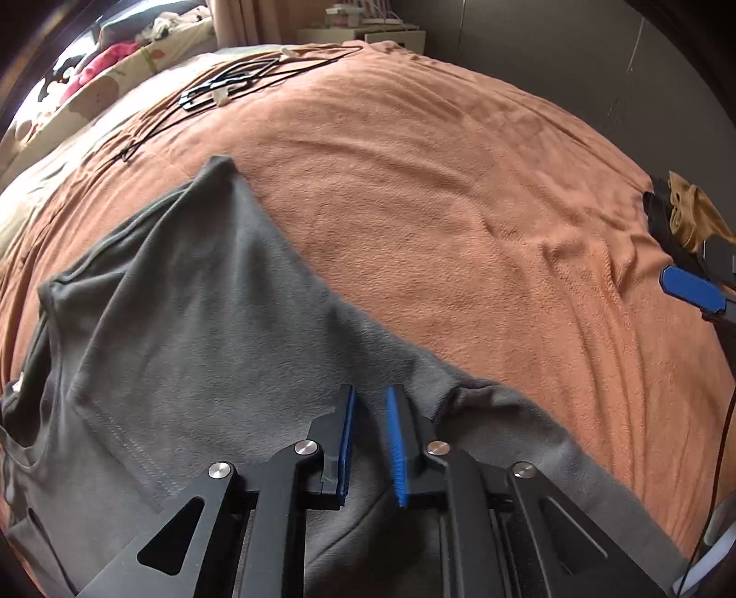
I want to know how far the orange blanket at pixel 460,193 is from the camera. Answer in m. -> It's about 0.166 metres away.
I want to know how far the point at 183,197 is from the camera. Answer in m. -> It's about 0.142 metres away.
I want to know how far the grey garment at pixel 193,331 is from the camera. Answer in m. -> It's about 0.124 metres away.
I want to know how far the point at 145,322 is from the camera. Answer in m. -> It's about 0.123 metres away.
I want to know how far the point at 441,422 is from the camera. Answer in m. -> It's about 0.110 metres away.
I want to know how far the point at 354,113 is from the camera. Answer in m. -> It's about 0.183 metres away.
